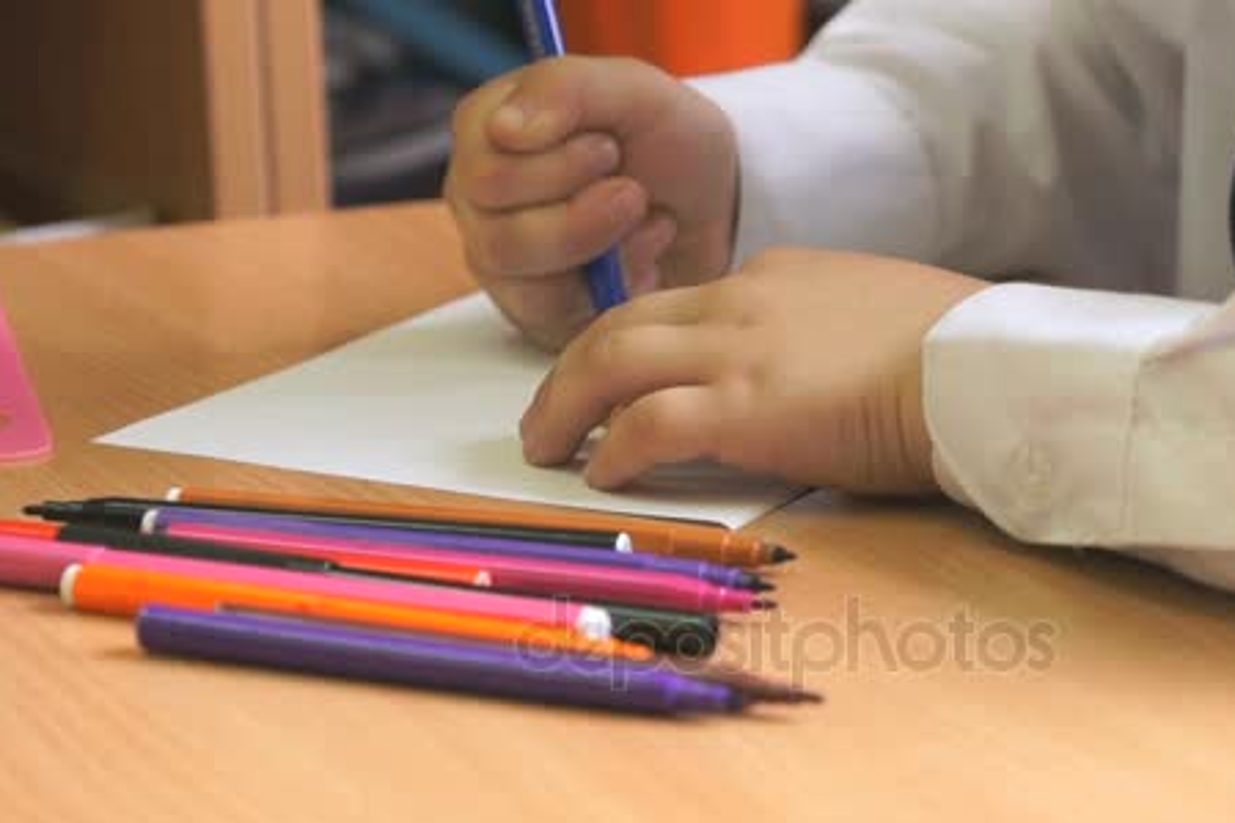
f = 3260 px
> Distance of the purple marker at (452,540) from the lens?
0.695 m
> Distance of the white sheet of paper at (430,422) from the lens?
0.821 m
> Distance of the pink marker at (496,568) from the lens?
0.678 m
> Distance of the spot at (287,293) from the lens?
0.967 m
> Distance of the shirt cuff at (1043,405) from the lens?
0.722 m
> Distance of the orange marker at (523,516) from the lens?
0.718 m
